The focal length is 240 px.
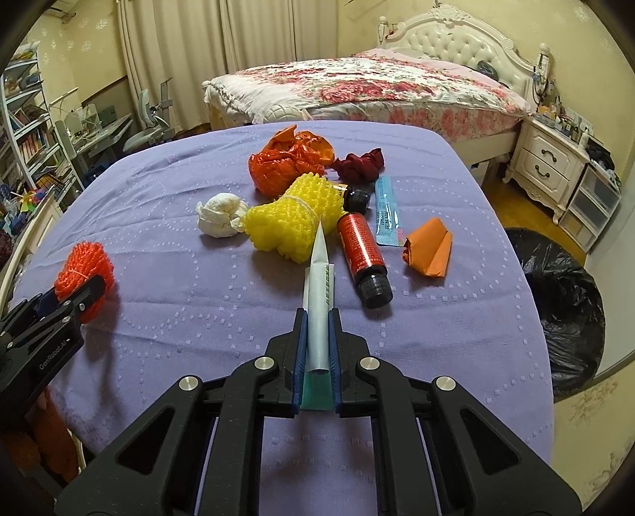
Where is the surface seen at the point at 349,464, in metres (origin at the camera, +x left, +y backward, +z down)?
(-0.016, -0.094, 0.109)

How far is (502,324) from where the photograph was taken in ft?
0.440

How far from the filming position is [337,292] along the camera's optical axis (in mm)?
165

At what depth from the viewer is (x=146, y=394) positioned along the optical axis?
4.60 inches

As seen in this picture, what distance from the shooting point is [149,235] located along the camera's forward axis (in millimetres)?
220

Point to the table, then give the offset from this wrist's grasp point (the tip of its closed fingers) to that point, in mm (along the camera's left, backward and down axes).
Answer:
[457, 318], offset (-93, -14, 5)

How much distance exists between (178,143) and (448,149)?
50.0 cm

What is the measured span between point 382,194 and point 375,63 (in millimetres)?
1796

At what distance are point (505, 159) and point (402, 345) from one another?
1.790 m

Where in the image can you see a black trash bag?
(564,310)

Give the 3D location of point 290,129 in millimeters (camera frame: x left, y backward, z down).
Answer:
(31, -250, -143)

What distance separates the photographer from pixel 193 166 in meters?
0.317

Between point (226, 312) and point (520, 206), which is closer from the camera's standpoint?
point (226, 312)

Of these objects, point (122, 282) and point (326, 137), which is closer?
point (122, 282)

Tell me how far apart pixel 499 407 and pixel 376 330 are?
0.101m

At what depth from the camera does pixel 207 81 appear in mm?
1528

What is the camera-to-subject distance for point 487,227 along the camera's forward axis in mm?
195

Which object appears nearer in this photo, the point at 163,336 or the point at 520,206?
the point at 163,336

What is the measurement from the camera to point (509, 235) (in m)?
0.298

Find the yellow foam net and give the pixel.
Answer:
[290, 222]
